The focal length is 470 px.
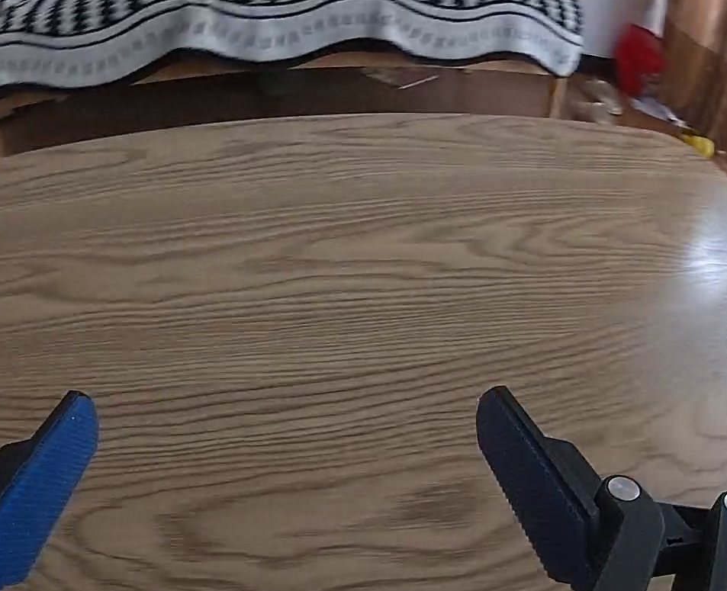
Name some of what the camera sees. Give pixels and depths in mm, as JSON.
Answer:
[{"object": "bare wooden table", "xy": [281, 240], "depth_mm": 316}, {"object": "red bag", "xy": [640, 53], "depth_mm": 1807}]

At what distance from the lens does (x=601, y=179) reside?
42.4cm

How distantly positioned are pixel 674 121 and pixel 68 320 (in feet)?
7.866

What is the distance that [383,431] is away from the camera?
23.0 centimetres

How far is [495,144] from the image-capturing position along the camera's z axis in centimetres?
44.1

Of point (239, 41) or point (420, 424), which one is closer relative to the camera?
point (420, 424)

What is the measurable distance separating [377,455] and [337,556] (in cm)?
5.4

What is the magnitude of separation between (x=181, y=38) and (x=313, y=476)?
0.927 metres

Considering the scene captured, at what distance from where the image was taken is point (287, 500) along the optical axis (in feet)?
0.656

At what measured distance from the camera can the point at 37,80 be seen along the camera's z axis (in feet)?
2.530

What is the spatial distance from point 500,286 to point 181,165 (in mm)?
274

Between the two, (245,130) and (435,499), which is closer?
(435,499)

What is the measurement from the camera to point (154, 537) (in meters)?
0.176

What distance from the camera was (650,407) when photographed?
0.251 meters

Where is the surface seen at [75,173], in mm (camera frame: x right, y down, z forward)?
(-252, -107, 348)

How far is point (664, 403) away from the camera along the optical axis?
9.98 inches

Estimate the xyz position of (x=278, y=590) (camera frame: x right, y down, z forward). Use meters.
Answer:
(-0.030, 0.128, 0.171)

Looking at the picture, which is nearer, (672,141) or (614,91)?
(672,141)
